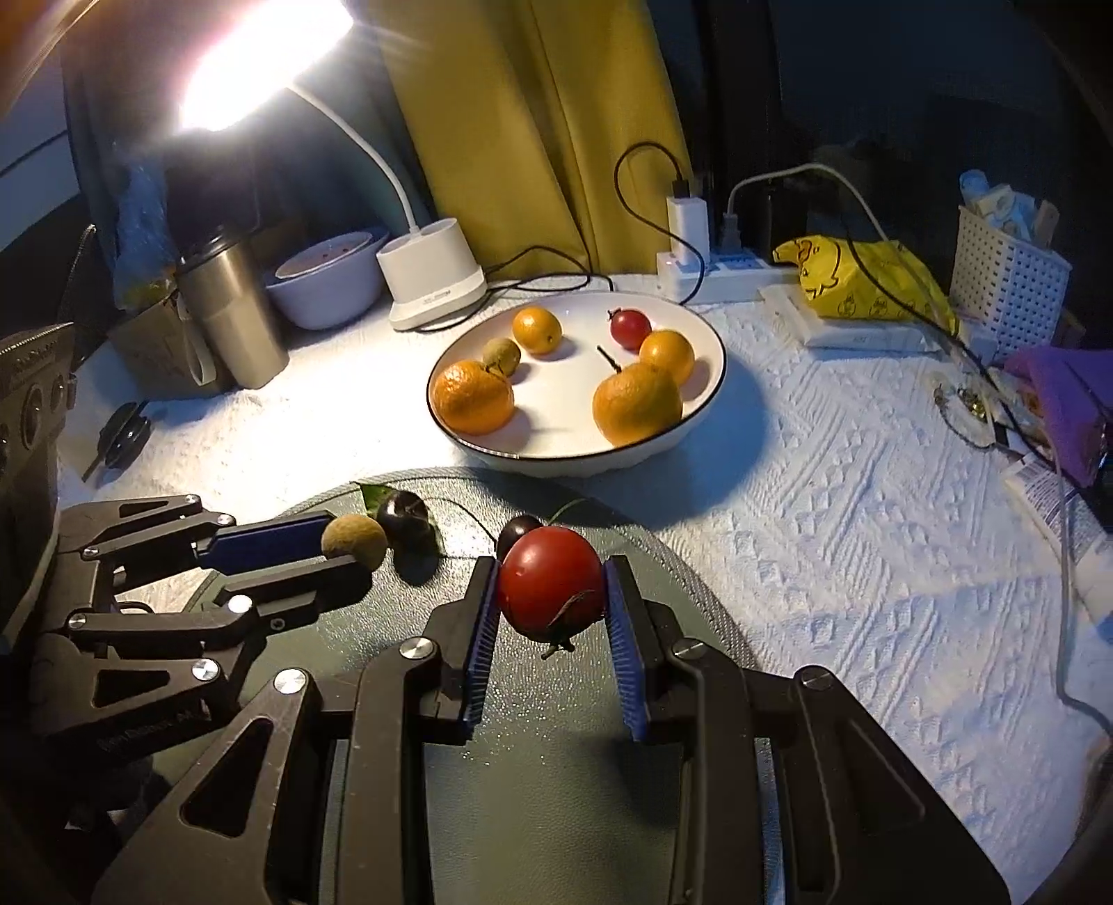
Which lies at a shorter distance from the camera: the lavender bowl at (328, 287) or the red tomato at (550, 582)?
the red tomato
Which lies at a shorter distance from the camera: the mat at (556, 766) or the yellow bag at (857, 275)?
the mat
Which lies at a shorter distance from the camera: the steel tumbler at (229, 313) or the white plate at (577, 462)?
the white plate
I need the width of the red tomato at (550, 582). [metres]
0.029 m
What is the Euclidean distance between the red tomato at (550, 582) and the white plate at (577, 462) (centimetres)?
8.1 cm
